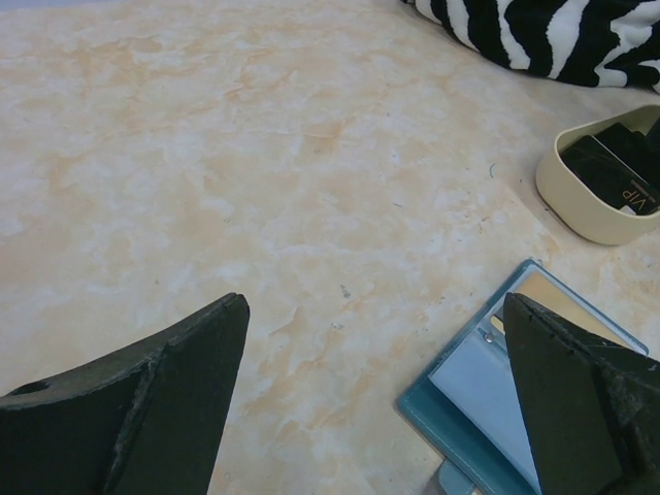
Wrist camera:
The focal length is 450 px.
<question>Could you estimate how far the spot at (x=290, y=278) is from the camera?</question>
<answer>30.0 cm</answer>
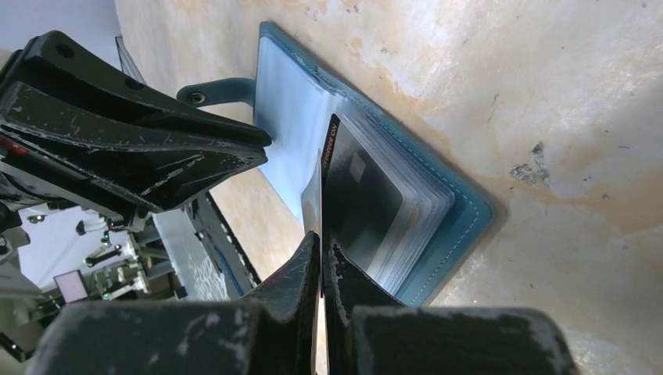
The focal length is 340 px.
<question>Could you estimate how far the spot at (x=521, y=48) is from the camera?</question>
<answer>9.1 cm</answer>
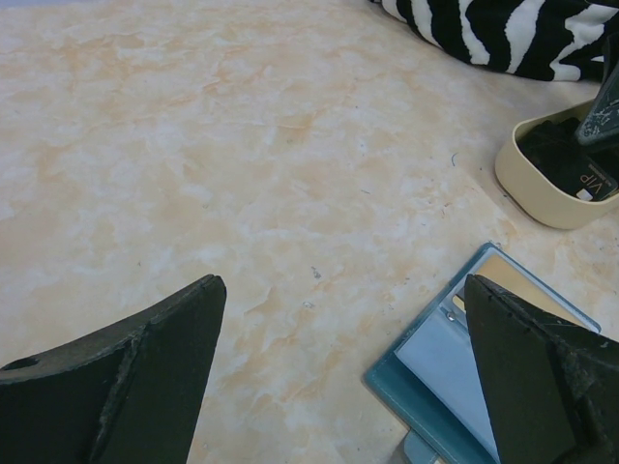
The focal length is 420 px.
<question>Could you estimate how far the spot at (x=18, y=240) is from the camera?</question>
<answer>28.7 cm</answer>
